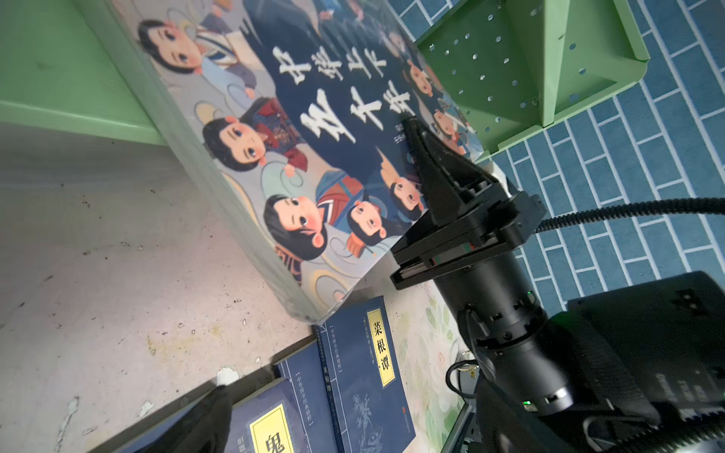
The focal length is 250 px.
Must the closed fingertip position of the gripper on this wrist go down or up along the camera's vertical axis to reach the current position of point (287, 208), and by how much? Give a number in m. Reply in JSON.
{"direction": "up", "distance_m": 0.065}

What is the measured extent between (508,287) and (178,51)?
0.621ft

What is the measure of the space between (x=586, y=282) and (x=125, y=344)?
2.665 feet

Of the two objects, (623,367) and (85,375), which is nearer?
(623,367)

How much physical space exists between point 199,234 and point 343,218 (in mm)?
179

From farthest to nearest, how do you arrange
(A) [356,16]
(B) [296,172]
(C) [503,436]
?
(A) [356,16] > (B) [296,172] > (C) [503,436]

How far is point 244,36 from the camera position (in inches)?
4.54

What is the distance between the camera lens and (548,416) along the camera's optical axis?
0.151 m

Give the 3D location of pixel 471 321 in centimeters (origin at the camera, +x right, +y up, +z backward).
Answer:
(7.6, -4.4, -16.3)

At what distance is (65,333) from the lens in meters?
0.157

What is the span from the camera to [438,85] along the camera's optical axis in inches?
9.75

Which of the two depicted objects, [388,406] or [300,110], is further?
[388,406]

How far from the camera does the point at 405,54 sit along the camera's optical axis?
228 mm

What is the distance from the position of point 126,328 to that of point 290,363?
13.5 cm

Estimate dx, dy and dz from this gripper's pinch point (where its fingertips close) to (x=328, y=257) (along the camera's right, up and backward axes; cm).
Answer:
(-0.9, 4.7, -1.1)

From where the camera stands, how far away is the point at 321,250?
103 millimetres

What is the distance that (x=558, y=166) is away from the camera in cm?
60.7

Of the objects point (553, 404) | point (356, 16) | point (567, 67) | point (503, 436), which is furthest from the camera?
point (567, 67)

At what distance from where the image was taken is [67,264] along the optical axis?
16.6 cm

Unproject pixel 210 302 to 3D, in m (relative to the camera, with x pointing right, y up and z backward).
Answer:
(-0.125, -0.045, -0.223)

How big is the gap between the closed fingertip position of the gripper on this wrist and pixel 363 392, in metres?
0.239

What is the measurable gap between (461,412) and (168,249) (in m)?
0.587

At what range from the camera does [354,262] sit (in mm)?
112

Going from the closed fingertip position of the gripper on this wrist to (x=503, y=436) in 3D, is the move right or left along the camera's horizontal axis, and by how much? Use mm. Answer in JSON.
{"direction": "right", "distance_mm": 48}

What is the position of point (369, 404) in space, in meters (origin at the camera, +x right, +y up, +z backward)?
(0.021, -0.177, -0.308)

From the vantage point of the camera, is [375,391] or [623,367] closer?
[623,367]

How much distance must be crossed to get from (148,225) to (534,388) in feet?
0.953
